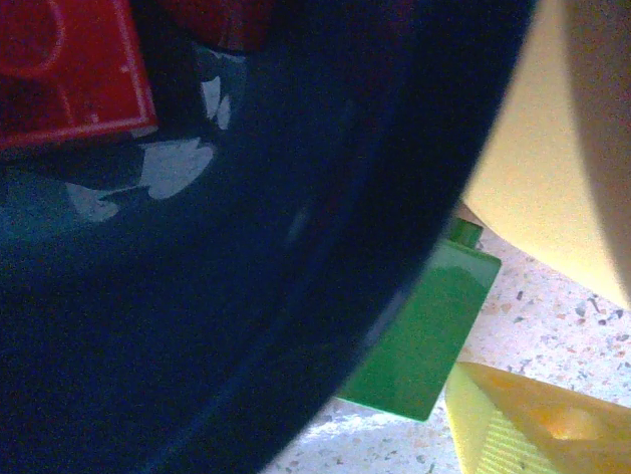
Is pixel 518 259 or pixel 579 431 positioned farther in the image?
pixel 518 259

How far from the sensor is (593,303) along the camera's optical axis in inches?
3.78

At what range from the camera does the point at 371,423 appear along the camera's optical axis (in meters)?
0.098

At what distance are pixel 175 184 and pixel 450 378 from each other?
0.076 metres

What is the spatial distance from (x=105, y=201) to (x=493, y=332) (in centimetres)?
9.5

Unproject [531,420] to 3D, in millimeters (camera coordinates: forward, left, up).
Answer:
(64, -35, -30)

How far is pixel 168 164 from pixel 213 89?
1.8cm

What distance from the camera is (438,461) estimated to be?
103 millimetres

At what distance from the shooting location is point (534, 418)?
0.217ft

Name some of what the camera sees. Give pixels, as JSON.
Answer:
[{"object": "orange tray", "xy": [565, 148]}, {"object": "teal wall", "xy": [244, 298]}, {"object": "red lego", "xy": [62, 66]}]

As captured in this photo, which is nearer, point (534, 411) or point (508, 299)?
point (534, 411)

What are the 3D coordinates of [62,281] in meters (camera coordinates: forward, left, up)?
(0.083, 0.054, -0.010)

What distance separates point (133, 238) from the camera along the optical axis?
0.279 ft

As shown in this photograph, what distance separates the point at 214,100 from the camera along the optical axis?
3.13 inches

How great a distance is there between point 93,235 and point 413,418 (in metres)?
0.079

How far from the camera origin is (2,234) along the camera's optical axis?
0.080 m

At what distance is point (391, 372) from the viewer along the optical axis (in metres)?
0.078

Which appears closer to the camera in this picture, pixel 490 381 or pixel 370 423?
pixel 490 381
